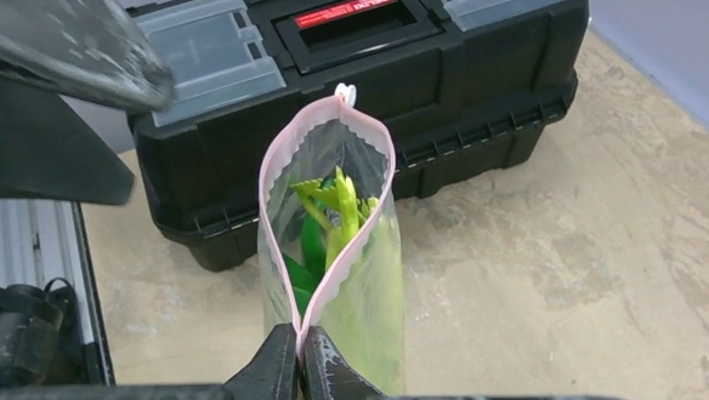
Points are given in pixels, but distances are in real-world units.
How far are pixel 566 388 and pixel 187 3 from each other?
479mm

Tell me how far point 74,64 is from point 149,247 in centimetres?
47.5

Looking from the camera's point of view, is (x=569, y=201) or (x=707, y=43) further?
(x=707, y=43)

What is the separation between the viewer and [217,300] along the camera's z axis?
522mm

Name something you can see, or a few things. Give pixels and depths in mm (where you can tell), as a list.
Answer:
- pink zipper (266,198)
- food (330,211): 197 mm

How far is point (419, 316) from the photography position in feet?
1.68

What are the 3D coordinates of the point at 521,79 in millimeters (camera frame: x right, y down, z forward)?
(148, -108, 485)

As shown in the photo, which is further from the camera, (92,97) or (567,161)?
(567,161)

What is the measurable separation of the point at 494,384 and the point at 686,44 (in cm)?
48.0

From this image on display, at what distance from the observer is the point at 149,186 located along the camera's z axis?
44.6 cm

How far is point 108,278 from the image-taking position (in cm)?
53.5

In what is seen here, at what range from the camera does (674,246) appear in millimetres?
555

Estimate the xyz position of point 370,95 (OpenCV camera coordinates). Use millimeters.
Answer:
(12, -84, 426)

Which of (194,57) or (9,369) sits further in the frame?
(194,57)

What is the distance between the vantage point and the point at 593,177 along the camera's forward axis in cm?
60.6

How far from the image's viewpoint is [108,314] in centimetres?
51.3

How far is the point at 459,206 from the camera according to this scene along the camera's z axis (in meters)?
0.58

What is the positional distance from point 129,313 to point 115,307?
1.7cm
